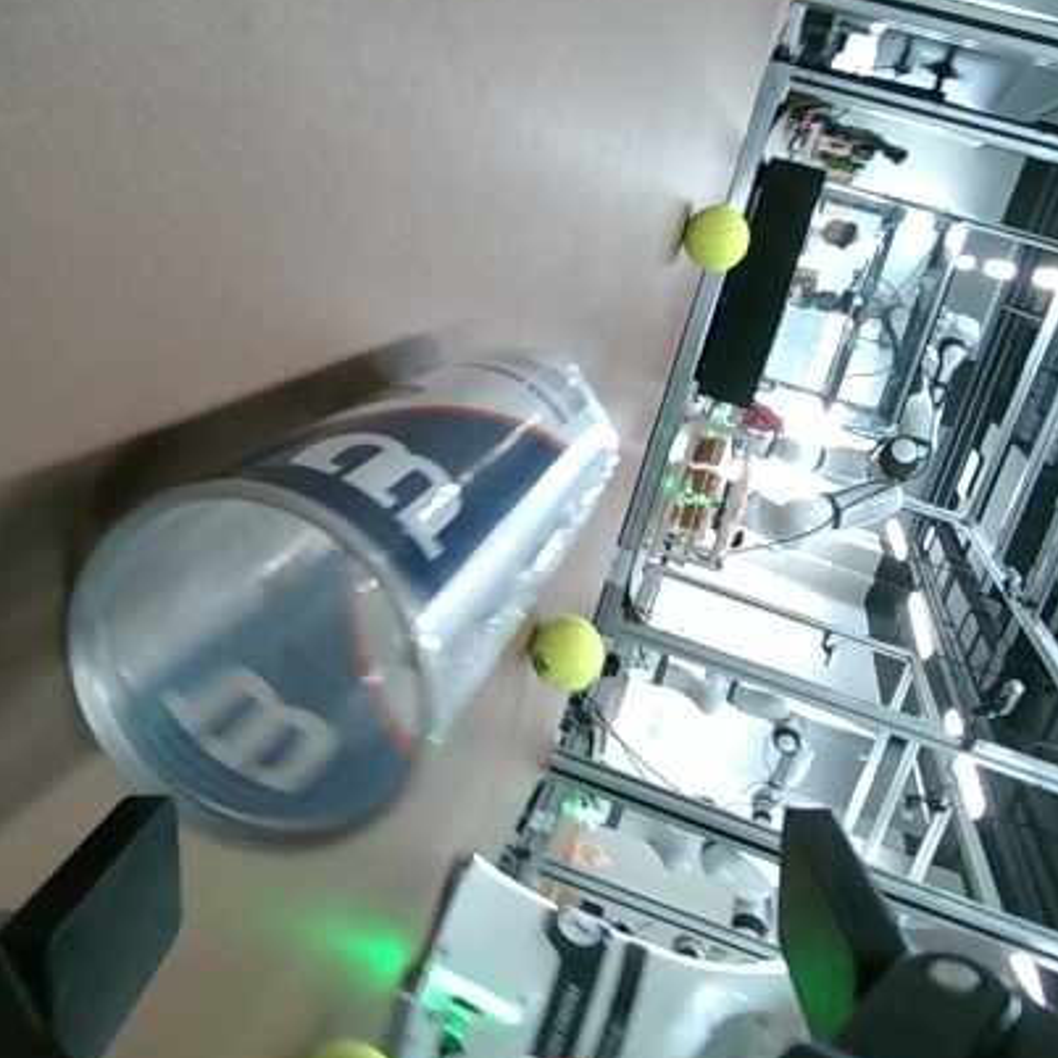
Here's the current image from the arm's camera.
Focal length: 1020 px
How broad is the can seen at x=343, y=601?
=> 6.9 centimeters.
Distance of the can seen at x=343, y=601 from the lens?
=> 24.0 centimeters.
